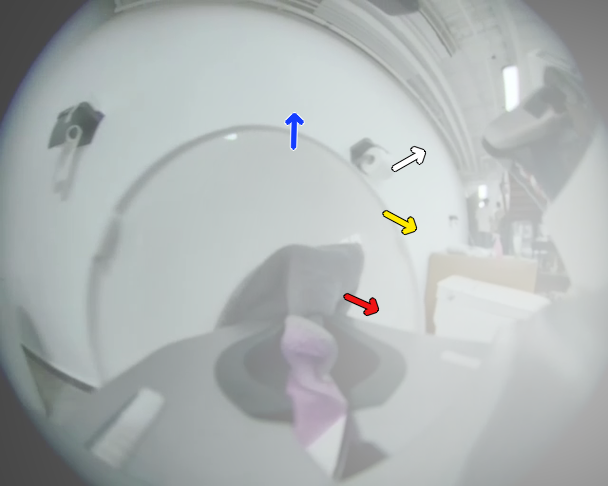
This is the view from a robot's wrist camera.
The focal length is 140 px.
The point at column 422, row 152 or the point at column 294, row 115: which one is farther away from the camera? The point at column 422, row 152
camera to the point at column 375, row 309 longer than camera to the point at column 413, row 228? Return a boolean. False
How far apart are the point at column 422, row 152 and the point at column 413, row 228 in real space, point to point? 82.5 centimeters
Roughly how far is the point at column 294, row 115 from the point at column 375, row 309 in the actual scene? 59.7 centimeters
